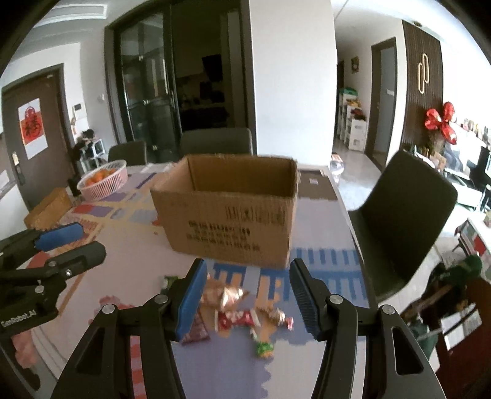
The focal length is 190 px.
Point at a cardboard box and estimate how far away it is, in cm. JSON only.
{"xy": [227, 208], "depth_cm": 26.4}
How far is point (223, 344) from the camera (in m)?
0.222
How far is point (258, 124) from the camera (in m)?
1.340
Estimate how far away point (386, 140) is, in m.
2.355
